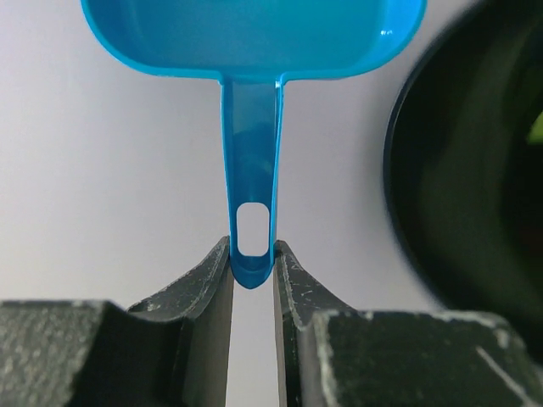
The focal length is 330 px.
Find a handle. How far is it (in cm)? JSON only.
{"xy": [251, 105], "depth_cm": 11.2}
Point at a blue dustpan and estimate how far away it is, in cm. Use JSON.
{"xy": [253, 46], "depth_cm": 11.9}
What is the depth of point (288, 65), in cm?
11.9
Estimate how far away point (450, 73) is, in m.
0.244
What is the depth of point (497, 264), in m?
0.284
